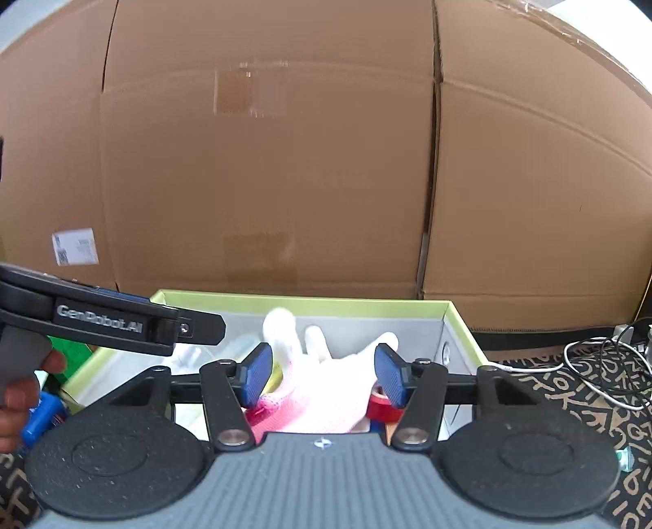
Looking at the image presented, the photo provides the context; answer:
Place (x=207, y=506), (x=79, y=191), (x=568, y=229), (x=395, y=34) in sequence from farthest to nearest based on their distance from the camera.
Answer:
(x=568, y=229), (x=79, y=191), (x=395, y=34), (x=207, y=506)

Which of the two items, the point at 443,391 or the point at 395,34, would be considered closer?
the point at 443,391

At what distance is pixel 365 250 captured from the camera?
29.0cm

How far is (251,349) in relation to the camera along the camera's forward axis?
272mm

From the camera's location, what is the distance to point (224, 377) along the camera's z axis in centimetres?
8.4

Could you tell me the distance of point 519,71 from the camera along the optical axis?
0.712ft

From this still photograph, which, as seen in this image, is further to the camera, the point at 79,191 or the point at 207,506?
the point at 79,191

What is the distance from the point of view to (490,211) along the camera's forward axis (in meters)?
0.275

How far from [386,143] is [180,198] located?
19.9cm

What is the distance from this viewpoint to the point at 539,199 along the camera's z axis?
0.269 metres

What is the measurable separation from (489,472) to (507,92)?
33.5 cm

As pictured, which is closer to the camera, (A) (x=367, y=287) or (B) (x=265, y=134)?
(B) (x=265, y=134)

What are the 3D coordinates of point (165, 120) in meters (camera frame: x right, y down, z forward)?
(-0.149, -0.147, 0.228)

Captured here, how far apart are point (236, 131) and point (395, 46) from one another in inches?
6.62

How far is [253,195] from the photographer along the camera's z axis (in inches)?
10.36

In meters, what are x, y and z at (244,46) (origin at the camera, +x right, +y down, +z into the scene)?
(-0.072, -0.209, 0.209)

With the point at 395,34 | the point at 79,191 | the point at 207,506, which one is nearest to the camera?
the point at 207,506

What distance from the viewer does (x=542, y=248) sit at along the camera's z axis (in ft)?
0.954

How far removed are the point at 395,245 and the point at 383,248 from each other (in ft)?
0.043

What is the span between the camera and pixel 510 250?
0.291 meters

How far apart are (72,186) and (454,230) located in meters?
0.417

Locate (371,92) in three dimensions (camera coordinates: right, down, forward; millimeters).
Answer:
(43, -166, 233)

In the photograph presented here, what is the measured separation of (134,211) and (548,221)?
45.4cm
